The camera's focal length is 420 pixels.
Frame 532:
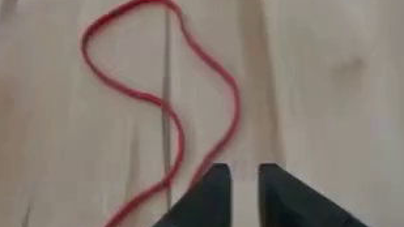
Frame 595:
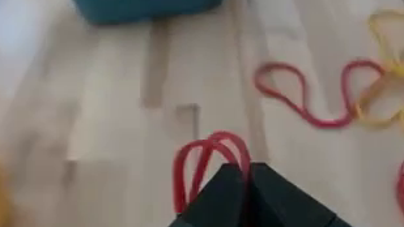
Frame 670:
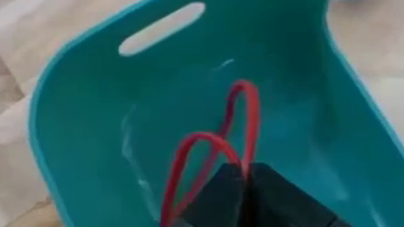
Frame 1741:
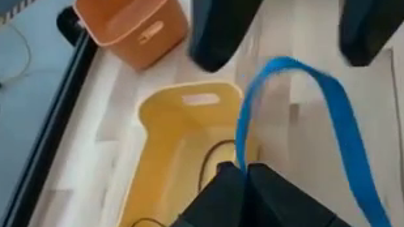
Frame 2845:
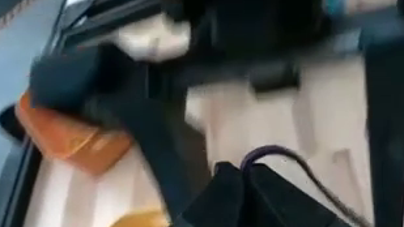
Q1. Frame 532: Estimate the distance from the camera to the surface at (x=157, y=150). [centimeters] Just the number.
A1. 16.8

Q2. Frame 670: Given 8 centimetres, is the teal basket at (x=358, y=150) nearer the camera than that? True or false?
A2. false

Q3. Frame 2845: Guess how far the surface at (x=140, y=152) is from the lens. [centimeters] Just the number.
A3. 16.1

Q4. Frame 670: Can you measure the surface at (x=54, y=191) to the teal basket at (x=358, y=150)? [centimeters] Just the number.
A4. 11.3

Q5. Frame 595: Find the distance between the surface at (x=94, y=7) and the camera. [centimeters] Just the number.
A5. 36.8

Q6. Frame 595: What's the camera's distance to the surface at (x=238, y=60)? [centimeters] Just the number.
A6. 33.2

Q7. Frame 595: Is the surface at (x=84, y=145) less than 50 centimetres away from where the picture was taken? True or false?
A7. true

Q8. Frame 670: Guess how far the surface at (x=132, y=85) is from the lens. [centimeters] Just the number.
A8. 17.1

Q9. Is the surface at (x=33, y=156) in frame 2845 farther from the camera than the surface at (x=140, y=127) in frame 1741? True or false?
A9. true

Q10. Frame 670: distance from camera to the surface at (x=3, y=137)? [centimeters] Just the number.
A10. 19.1

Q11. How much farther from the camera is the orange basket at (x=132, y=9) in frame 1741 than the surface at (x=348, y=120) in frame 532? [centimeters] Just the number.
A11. 40.4

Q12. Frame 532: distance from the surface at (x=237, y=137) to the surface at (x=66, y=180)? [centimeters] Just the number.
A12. 6.9

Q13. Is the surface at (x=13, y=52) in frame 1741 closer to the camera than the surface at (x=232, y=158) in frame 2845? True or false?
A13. false

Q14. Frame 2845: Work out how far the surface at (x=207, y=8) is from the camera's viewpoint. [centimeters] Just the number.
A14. 15.7

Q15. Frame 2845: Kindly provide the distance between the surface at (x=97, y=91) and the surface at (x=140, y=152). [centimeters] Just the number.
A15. 2.9

